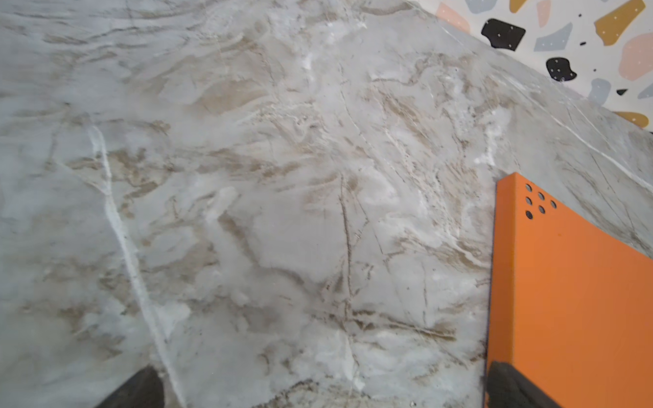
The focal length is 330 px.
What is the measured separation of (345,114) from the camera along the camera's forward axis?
0.973ft

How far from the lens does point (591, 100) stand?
0.45 m

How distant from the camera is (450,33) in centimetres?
41.9

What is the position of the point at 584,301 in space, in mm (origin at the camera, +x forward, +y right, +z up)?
(265, 208, -73)

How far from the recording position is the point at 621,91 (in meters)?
0.47

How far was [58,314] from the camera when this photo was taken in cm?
16.9

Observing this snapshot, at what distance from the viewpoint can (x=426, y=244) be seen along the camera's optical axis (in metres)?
0.26

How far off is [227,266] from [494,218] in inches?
9.18

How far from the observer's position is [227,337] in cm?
19.0

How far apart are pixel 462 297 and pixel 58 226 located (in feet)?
0.89

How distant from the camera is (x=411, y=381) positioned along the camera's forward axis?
0.21 meters

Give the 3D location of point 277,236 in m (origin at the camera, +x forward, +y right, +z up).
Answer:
(0.227, -0.034, -0.021)

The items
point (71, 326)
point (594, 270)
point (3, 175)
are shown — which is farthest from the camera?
point (594, 270)

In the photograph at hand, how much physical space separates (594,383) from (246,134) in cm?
30.8

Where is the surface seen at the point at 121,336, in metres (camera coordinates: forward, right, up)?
(0.174, -0.109, -0.066)

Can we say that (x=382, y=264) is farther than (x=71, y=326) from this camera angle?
Yes

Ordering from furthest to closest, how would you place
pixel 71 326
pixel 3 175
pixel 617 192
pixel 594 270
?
1. pixel 617 192
2. pixel 594 270
3. pixel 3 175
4. pixel 71 326

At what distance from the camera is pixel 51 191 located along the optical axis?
0.20m

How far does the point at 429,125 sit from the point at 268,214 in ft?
0.62

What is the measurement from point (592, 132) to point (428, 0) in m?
0.27

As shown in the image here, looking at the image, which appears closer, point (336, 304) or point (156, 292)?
point (156, 292)

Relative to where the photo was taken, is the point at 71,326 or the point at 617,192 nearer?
the point at 71,326

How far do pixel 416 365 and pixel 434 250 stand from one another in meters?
0.08
